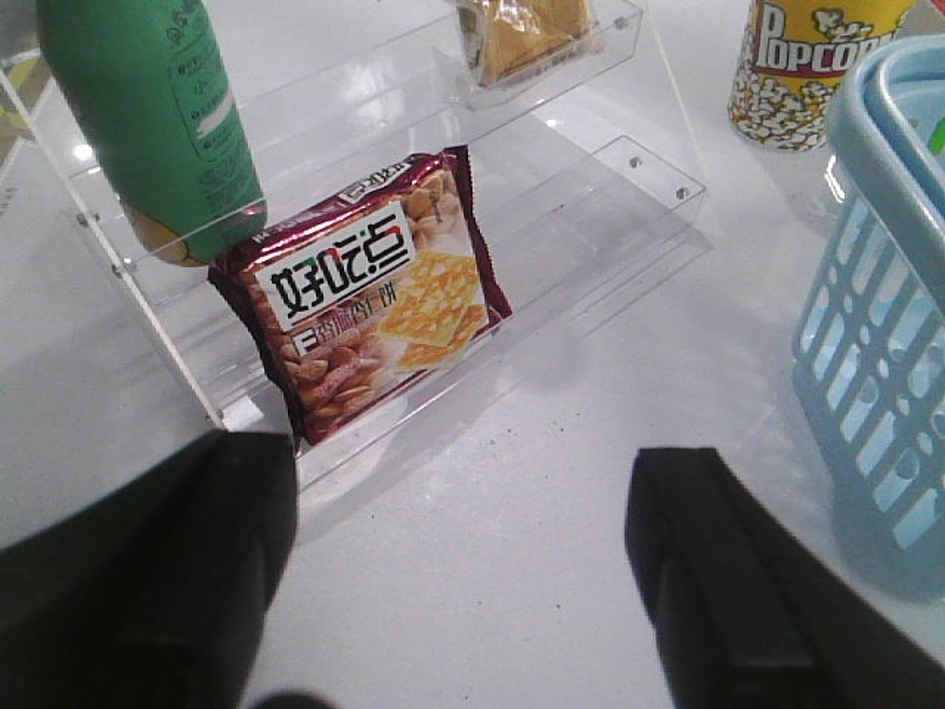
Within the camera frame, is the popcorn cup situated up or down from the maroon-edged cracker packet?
up
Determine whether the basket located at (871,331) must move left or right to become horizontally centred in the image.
left
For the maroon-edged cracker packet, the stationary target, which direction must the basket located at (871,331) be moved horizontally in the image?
left
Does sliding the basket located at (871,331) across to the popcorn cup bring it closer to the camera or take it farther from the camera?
farther
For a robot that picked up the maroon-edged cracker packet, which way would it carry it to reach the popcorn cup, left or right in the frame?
right
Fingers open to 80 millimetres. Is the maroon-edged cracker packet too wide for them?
yes
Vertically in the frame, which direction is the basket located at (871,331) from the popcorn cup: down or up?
down
